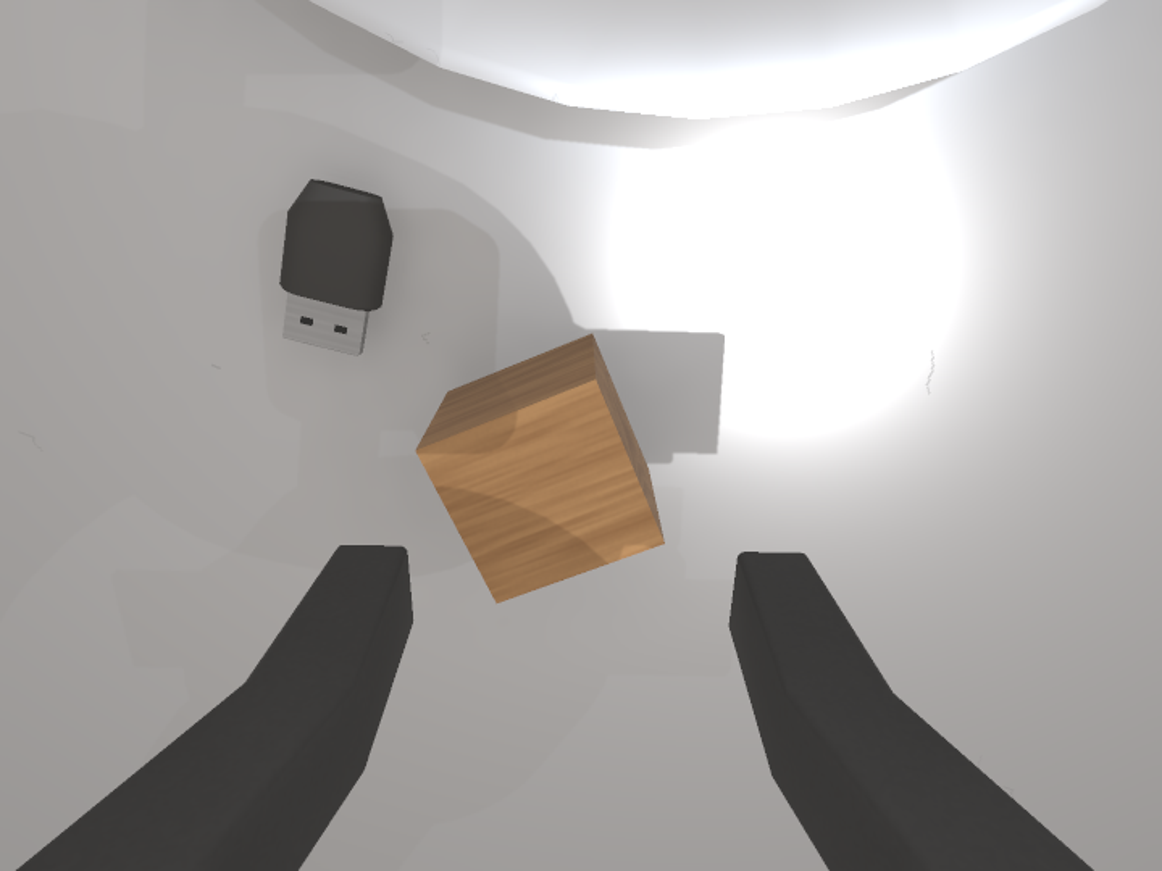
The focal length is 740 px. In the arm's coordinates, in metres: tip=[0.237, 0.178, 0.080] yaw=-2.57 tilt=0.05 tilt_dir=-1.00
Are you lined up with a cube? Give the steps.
Cube: at (541, 471)
Where the gripper would land: (573, 531)
Offset right in the picture ≈ -0.005 m
Offset up in the picture ≈ 0.010 m
Picture right, in the arm's axes = (cos(yaw), sin(yaw)) = (cos(-2.57), sin(-2.57)) = (-0.841, -0.541)
Picture up, in the arm's axes = (-sin(yaw), cos(yaw)) = (0.541, -0.841)
Move = offset right * picture right + offset up * picture up = -0.005 * (-0.841, -0.541) + 0.010 * (0.541, -0.841) = (0.010, -0.006) m
New position = tip + move = (0.237, 0.178) + (0.010, -0.006) = (0.247, 0.172) m
Length of the move = sqrt(0.010^2 + (-0.006)^2) = 0.012 m
Lined up (within 0.02 m)? 0.012 < 0.02, so yes
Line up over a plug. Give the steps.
Plug: at (334, 265)
Where the gripper would land: (573, 531)
Offset right in the picture ≈ -0.042 m
Offset up in the picture ≈ 0.040 m
Picture right, in the arm's axes = (cos(yaw), sin(yaw)) = (cos(-2.57), sin(-2.57)) = (-0.841, -0.541)
Picture up, in the arm's axes = (-sin(yaw), cos(yaw)) = (0.541, -0.841)
Move = offset right * picture right + offset up * picture up = -0.042 * (-0.841, -0.541) + 0.040 * (0.541, -0.841) = (0.057, -0.011) m
New position = tip + move = (0.237, 0.178) + (0.057, -0.011) = (0.294, 0.167) m
Length of the move = sqrt(0.057^2 + (-0.011)^2) = 0.058 m
Lined up already (within 0.02 m)? 0.058 >= 0.02, so no
